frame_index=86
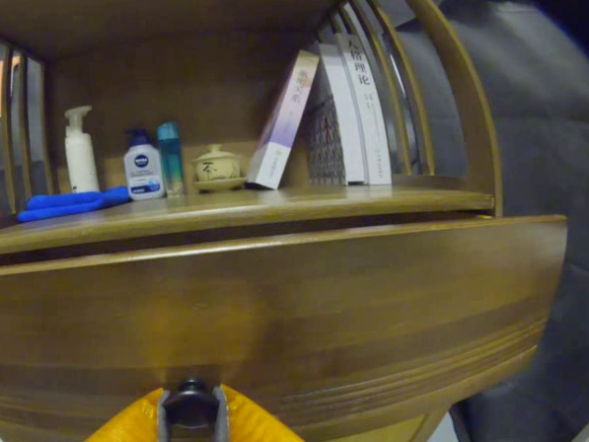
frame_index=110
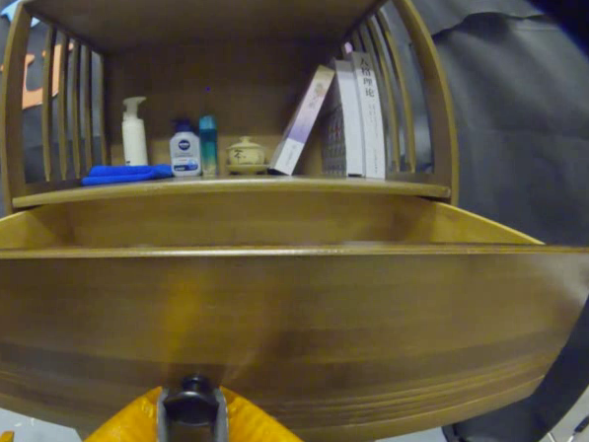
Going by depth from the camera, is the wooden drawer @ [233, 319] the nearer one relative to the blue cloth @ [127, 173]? Yes
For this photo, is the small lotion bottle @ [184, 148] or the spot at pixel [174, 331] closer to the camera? The spot at pixel [174, 331]
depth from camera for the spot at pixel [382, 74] 47.4 cm
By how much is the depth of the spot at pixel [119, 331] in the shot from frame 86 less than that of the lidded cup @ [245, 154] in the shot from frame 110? 47.0 cm
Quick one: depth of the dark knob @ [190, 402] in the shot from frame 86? 10.0 cm
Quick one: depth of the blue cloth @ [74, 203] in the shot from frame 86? 34.6 cm
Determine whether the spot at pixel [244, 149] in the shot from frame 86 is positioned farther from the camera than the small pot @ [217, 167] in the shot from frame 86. Yes
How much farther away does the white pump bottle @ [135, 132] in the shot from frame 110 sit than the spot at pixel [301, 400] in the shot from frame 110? 40.8 cm
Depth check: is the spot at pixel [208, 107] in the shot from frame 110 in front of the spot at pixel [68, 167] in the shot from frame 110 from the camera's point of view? No
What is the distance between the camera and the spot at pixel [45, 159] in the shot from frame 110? 36.0 cm
